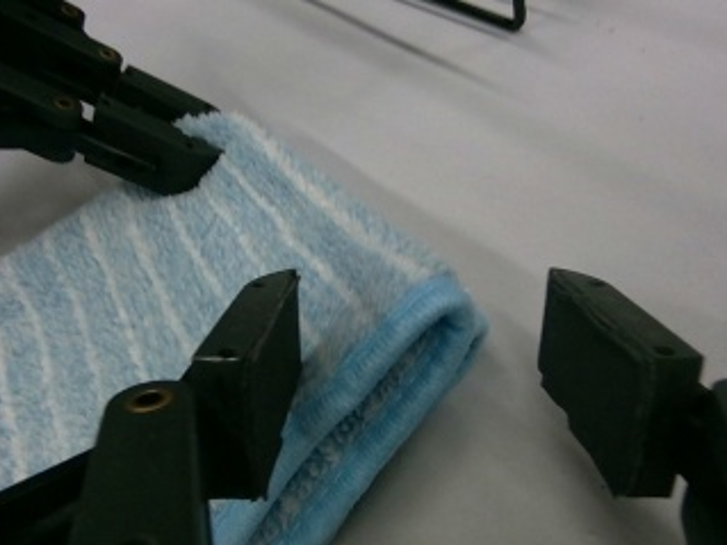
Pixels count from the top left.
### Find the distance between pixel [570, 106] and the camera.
About 0.161 m from the camera.

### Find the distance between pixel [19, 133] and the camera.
About 0.142 m from the camera.

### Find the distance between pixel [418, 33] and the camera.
About 0.204 m from the camera.

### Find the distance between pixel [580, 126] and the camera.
About 0.155 m from the camera.

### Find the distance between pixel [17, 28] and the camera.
About 0.160 m from the camera.

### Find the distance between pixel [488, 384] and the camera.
About 0.124 m from the camera.

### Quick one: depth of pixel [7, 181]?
0.241 m from the camera.

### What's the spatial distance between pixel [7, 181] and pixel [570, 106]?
Close to 0.251 m.

